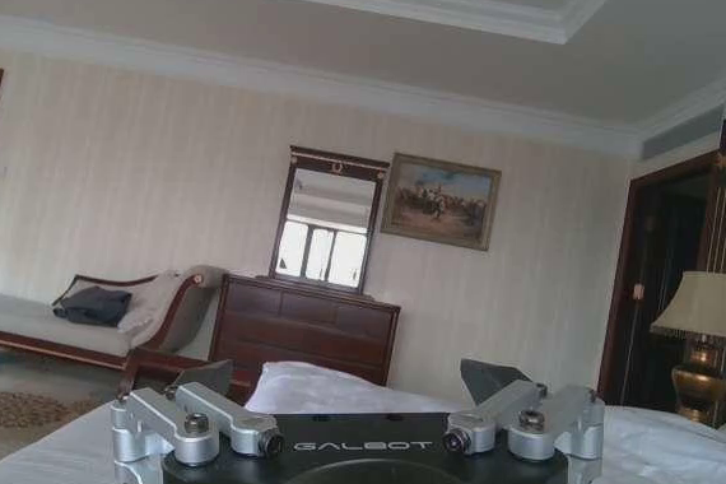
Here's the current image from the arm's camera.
object length the black fabric at (93, 306) (m): 0.43
closest to lens, the bedside lamp or the black fabric at (93, 306): bedside lamp
Euclidean the bedside lamp at (693, 317)–the black fabric at (93, 306) (m): 3.28
